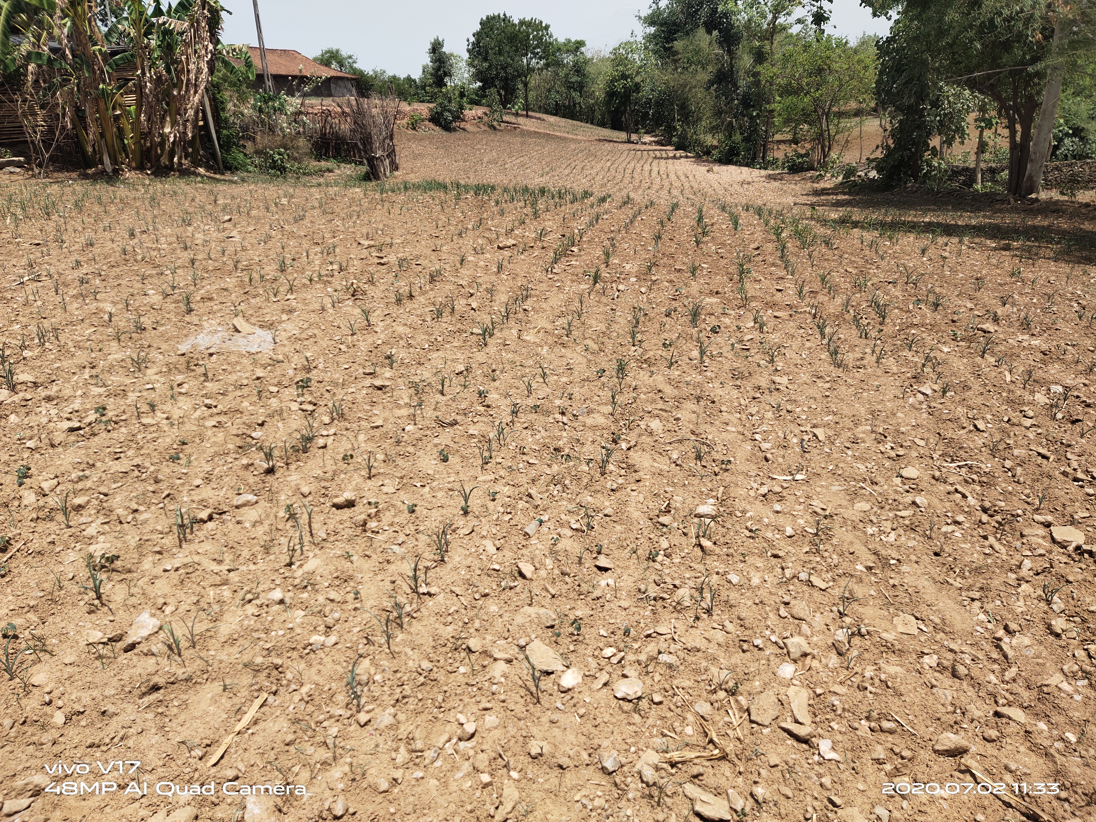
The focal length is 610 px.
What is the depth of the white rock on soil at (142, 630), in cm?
313.1
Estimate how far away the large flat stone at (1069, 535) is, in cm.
383.8
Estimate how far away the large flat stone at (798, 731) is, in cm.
283.4
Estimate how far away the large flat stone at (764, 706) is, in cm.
294.7
